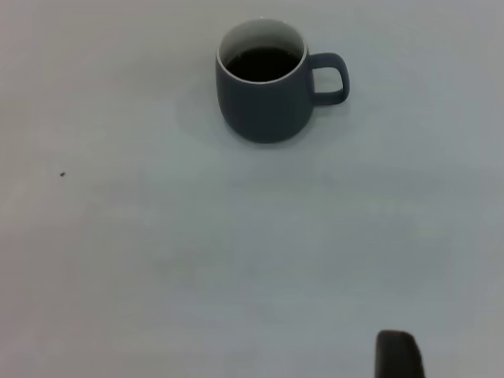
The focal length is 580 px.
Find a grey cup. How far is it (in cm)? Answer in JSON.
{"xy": [268, 84], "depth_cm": 50.9}
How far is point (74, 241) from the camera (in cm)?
52.9
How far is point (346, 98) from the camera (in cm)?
59.9
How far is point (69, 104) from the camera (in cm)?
60.7
